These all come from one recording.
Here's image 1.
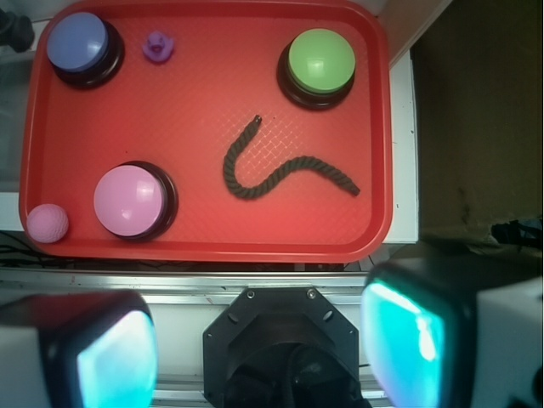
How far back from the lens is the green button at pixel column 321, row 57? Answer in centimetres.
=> 28.5 cm
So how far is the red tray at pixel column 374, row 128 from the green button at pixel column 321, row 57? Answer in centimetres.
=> 9.8 cm
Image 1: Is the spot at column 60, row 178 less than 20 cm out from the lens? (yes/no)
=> no
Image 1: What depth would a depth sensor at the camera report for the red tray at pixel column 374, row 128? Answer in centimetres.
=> 31.3 cm
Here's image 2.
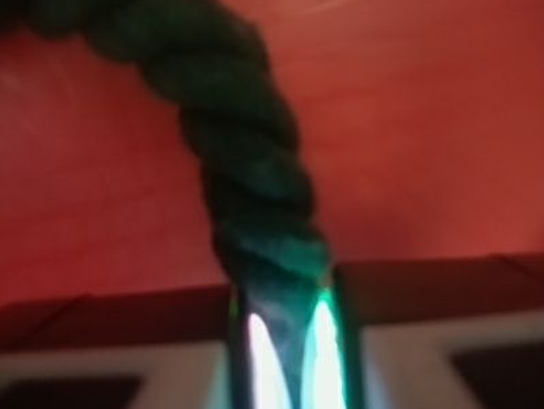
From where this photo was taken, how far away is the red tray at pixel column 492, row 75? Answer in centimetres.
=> 7.8 cm
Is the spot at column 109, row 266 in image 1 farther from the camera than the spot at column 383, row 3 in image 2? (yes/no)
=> yes
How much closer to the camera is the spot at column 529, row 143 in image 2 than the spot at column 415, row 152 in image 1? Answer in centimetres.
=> 23.5 cm
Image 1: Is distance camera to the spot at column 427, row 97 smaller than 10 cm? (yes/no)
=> no
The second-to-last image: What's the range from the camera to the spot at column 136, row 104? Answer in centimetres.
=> 31.0 cm
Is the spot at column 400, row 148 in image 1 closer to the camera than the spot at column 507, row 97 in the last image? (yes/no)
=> no
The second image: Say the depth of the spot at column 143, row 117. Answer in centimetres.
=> 7.8 cm
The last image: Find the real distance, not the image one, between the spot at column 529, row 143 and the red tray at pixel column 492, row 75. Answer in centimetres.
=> 1.7 cm
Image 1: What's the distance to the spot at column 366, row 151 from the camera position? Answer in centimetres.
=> 31.5 cm
